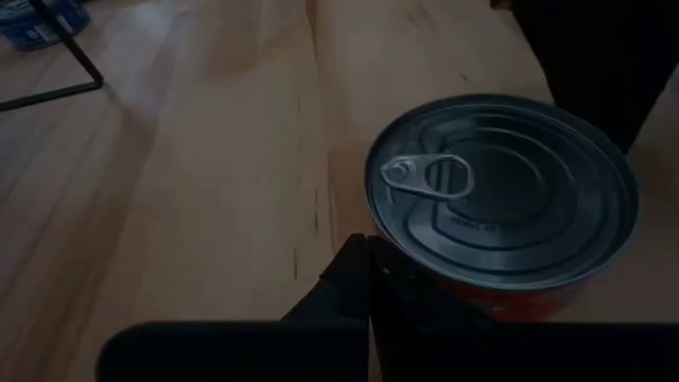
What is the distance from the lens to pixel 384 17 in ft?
0.883

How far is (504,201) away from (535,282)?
2.9cm

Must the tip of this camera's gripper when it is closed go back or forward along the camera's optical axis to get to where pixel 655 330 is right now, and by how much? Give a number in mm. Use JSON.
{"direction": "back", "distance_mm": 73}

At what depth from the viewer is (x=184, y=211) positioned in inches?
6.83

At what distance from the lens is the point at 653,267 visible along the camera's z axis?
0.119 meters

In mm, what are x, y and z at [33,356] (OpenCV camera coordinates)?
(-124, 65, 137)

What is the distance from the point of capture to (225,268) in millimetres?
148

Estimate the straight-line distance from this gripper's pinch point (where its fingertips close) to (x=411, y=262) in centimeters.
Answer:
2.5

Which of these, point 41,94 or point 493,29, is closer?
point 493,29

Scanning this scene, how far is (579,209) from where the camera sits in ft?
0.352

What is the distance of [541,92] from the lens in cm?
18.4

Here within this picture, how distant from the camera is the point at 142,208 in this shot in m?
0.180

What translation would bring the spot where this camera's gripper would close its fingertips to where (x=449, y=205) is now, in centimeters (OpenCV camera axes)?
(2.6, -1.5, 0.7)

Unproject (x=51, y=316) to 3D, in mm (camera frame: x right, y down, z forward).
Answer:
(-126, 53, 147)

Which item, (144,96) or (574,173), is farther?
(144,96)

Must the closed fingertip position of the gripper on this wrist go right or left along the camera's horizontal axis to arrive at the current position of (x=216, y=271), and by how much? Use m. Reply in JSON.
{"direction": "left", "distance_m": 0.064}

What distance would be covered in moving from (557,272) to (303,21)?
10.69 inches

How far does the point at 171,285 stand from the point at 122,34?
315mm

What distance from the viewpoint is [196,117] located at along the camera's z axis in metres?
0.225

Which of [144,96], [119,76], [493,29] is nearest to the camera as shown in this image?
[493,29]

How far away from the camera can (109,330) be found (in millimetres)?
139

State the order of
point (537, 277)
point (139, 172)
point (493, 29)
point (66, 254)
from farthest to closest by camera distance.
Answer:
point (493, 29) > point (139, 172) > point (66, 254) > point (537, 277)

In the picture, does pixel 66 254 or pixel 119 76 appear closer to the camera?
pixel 66 254

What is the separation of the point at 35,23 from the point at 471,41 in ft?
1.346

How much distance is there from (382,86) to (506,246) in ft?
0.452

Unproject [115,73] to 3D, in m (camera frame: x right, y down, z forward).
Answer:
(-0.192, -0.102, 0.288)

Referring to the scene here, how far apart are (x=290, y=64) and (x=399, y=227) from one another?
179mm
